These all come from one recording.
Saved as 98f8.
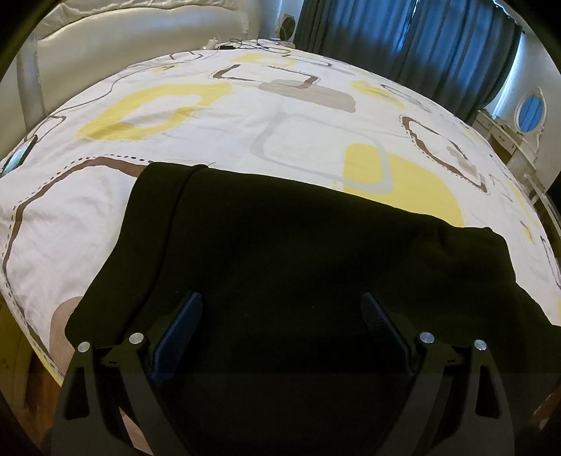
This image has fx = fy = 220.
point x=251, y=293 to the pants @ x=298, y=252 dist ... 3 cm
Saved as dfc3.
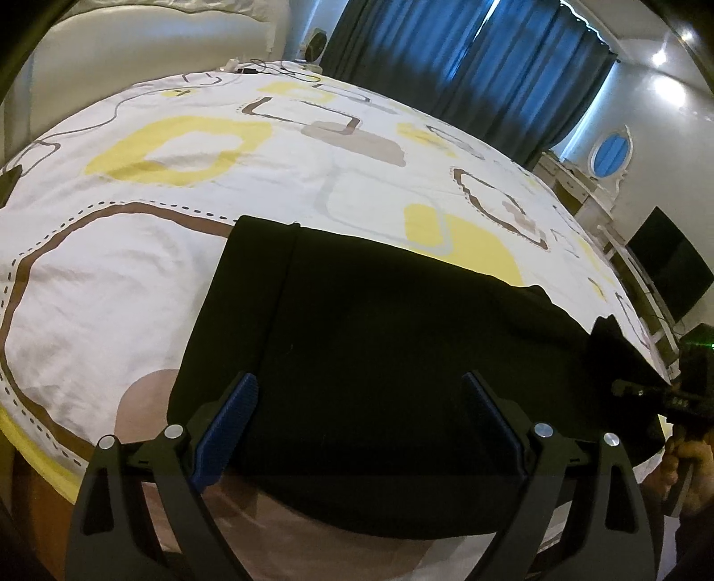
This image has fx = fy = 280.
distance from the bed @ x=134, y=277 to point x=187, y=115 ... 39 cm
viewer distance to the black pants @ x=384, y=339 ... 16 cm
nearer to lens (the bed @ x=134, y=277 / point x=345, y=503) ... point x=345, y=503
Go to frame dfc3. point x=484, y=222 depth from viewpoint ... 40 cm
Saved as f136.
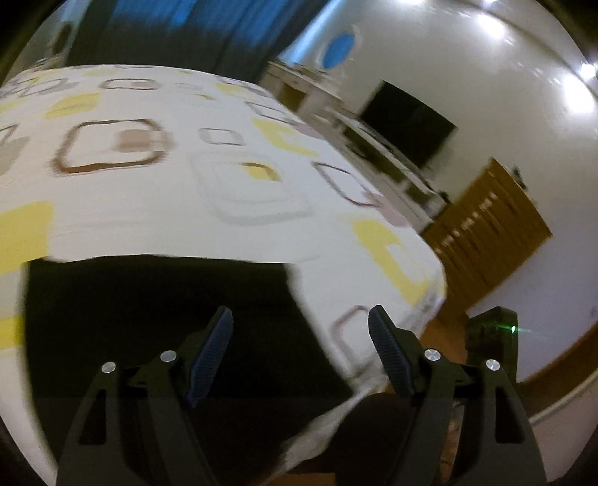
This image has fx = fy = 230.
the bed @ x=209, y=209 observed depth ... 33 cm
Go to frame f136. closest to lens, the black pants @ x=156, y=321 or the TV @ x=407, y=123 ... the black pants
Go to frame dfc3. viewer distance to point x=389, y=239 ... 27 cm
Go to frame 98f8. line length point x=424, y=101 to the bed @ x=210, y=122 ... 122 cm
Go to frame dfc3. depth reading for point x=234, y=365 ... 12 cm
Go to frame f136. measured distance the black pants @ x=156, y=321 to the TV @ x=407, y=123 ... 201 cm
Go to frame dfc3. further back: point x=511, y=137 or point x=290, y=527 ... point x=511, y=137
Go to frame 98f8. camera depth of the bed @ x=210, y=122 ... 23 cm
